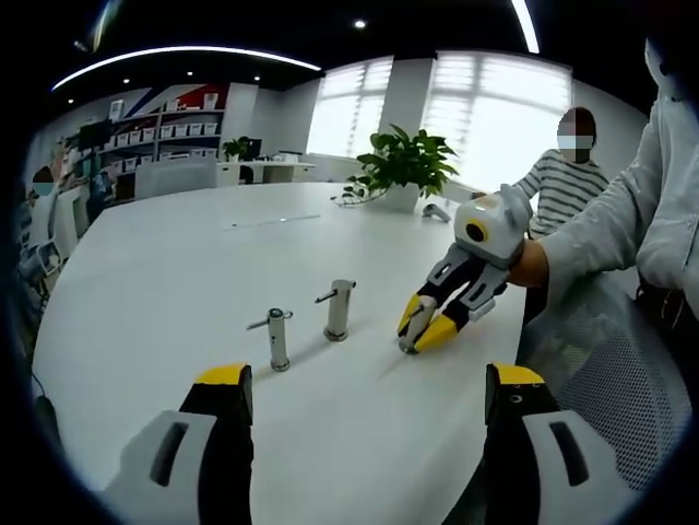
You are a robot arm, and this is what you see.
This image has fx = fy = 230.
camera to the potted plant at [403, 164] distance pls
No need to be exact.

32 inches or so.

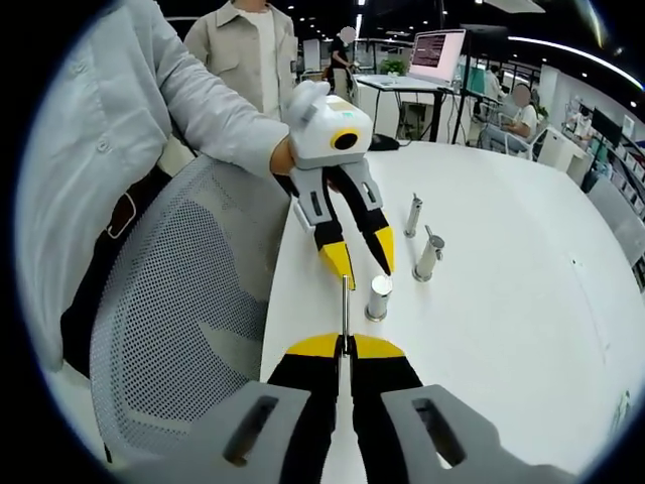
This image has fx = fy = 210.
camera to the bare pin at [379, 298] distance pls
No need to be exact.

7 inches or so.

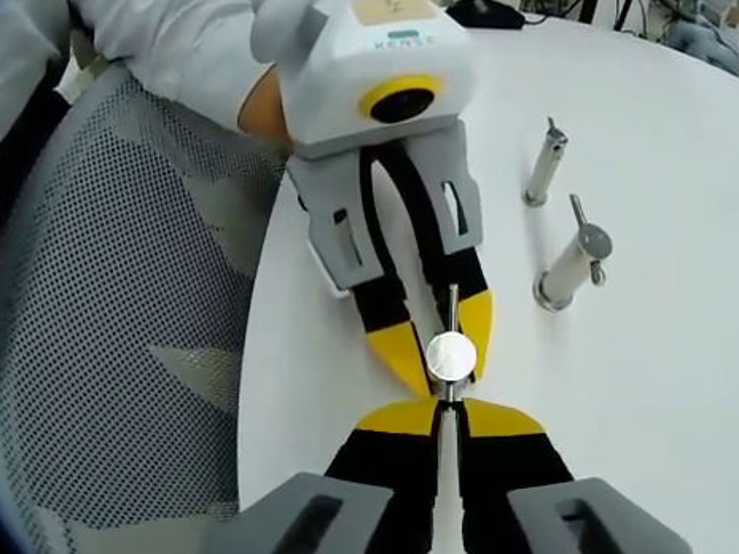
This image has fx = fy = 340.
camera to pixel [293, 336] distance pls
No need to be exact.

8 inches or so.

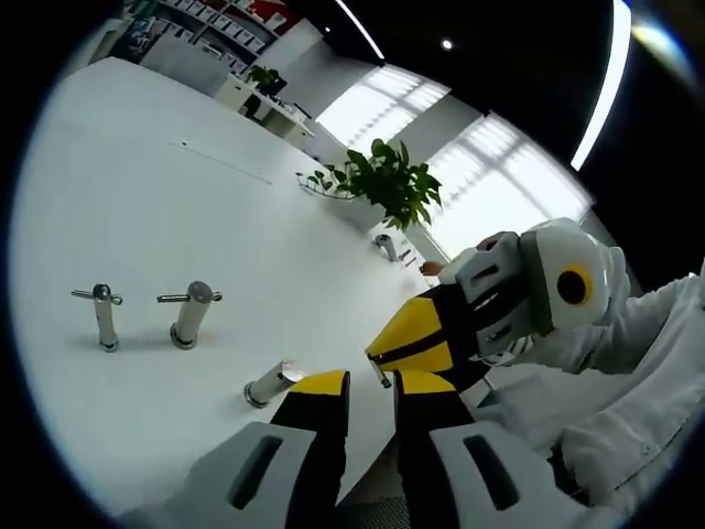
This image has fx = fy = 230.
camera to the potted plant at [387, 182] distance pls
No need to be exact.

31 inches or so.

